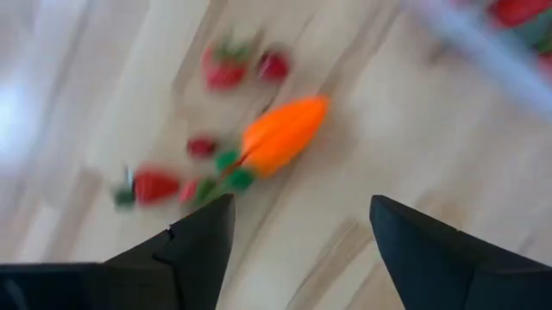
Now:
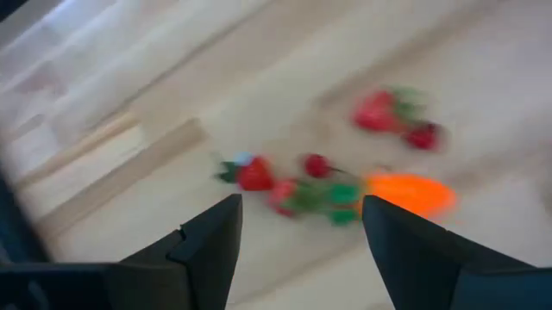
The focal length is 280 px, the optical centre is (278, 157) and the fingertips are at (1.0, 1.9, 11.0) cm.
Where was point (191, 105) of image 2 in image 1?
[75, 156]
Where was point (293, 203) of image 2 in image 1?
[198, 191]
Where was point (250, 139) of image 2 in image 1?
[135, 153]
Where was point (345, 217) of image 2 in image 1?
[242, 178]
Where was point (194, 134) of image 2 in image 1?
[92, 182]
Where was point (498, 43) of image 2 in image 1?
out of view
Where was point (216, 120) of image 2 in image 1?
[101, 156]
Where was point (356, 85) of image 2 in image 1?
[196, 54]
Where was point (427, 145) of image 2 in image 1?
[284, 70]
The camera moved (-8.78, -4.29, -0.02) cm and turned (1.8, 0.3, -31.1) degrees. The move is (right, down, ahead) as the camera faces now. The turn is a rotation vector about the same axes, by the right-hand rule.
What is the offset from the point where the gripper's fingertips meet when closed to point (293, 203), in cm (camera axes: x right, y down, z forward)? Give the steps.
Same point in image 1: (198, 191)
Lens distortion: small
Corrected for the turn = (198, 191) rotated by (-1.8, -0.3, 31.1) degrees = (188, 153)
Shift in x = 188 - 293 = -105 px
Pixels from centre = 188 - 278 = -90 px
Depth = (focal length * move right - pixels from centre * move ahead) / shift = (280 * (-8.78) - (-90) * (-0.02)) / (-105) = (-2458.4 - 1.8) / (-105) = -2460.2 / (-105) = 23.4 cm
Right of the camera = (x - centre x) * depth / focal length = (293 - 278) * 23.4 / 280 = 1.3 cm
Down from the camera = (y - centre y) * depth / focal length = (203 - 157) * 23.4 / 280 = 3.8 cm
From the fingertips = (right, down, depth) - fingertips = (1.3, 3.8, 23.4) - (1.0, 1.9, 11.0) = (0.3, 1.9, 12.4) cm
Is that point where the fingertips would close? no
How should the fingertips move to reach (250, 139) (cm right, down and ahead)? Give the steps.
Same point in image 1: (135, 153)
Lens distortion: small
Corrected for the turn = (135, 153) rotated by (-1.8, -0.3, 31.1) degrees = (154, 88)
Shift in x = 154 - 250 = -96 px
Pixels from centre = 154 - 278 = -124 px
Depth = (focal length * move right - pixels from centre * move ahead) / shift = (280 * (-8.78) - (-124) * (-0.02)) / (-96) = (-2458.4 - 2.48) / (-96) = -2460.88 / (-96) = 25.6 cm
Right of the camera = (x - centre x) * depth / focal length = (250 - 278) * 25.6 / 280 = -2.6 cm
Down from the camera = (y - centre y) * depth / focal length = (139 - 157) * 25.6 / 280 = -1.6 cm
From the fingertips = (right, down, depth) - fingertips = (-2.6, -1.6, 25.6) - (1.0, 1.9, 11.0) = (-3.6, -3.5, 14.6) cm
Is that point where the fingertips would close? no
